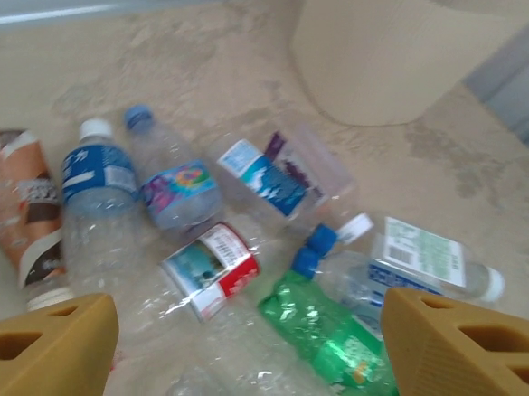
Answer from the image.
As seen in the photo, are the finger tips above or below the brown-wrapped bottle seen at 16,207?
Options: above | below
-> below
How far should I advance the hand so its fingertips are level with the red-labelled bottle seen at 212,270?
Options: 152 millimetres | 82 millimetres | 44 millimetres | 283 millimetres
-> 152 millimetres
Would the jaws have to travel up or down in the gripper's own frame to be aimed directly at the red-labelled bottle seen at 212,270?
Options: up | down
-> down
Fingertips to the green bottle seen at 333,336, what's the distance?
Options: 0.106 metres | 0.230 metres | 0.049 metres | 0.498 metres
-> 0.230 metres
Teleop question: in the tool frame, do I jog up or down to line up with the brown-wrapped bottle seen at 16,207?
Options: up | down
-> down
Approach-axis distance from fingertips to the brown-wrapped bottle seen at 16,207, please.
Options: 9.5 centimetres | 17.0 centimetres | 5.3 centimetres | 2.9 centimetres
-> 17.0 centimetres
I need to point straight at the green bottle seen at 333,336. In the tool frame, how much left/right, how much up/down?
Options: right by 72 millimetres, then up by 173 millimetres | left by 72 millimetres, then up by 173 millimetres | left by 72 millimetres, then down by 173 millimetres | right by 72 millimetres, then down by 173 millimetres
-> right by 72 millimetres, then down by 173 millimetres
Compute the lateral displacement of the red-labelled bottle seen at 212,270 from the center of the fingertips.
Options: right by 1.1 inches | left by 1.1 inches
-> left by 1.1 inches
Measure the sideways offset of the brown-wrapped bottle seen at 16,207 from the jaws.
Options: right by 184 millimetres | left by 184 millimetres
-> left by 184 millimetres
